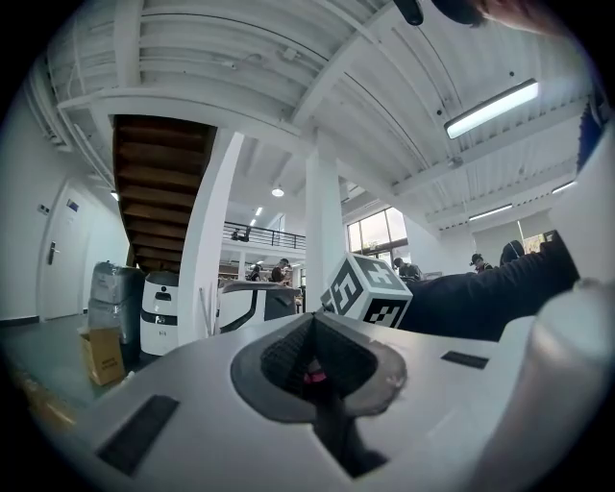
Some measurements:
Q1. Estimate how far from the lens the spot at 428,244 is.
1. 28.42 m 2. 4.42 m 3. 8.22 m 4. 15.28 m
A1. 2.

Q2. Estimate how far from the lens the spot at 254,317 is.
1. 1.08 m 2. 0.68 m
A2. 1.

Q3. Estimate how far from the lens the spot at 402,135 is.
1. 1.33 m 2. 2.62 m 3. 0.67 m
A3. 1.

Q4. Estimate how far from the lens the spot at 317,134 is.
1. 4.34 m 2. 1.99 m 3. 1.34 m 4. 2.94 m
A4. 3.

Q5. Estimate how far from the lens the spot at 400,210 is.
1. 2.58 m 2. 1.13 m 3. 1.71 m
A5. 1.

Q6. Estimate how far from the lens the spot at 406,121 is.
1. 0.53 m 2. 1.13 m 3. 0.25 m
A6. 2.

